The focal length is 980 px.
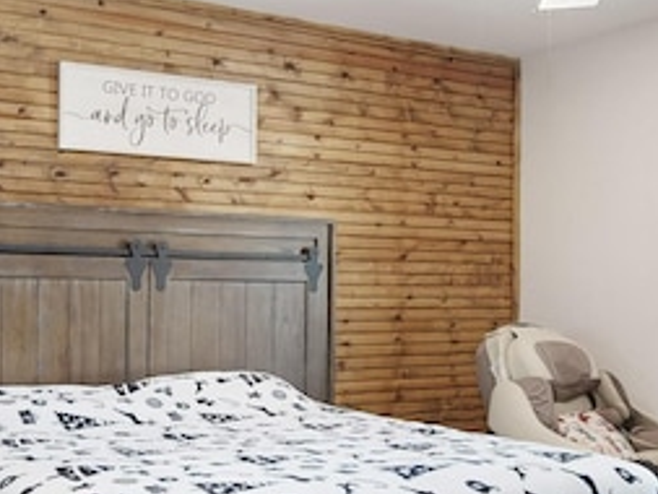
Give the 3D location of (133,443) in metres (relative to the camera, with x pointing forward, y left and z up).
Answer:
(3.30, 0.67, -0.67)

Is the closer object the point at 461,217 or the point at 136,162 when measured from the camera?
the point at 136,162

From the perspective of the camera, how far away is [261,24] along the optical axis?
15.7 ft

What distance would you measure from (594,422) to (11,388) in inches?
101

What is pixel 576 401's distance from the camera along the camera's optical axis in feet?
15.6

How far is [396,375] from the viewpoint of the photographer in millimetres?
5151

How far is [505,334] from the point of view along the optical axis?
4.89 m

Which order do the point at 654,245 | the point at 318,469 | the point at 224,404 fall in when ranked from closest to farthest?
the point at 318,469 → the point at 224,404 → the point at 654,245

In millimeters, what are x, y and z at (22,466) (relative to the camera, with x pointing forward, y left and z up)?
(2814, 902, -646)

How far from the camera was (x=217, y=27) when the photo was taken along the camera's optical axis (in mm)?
4642

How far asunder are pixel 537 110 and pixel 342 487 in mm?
3546

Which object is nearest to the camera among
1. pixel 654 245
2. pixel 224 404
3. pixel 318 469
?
pixel 318 469

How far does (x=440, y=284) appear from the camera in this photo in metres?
5.35

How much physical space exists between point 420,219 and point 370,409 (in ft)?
3.44

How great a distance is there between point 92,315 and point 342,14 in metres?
1.89

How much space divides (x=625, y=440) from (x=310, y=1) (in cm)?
247

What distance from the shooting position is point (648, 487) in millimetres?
2940

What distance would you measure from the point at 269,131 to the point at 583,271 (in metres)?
1.84

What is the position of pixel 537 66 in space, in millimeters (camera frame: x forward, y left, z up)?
(5597, -1154, 1000)

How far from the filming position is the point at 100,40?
14.1ft

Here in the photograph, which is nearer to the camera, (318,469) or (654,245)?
(318,469)

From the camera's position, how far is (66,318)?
13.4 ft
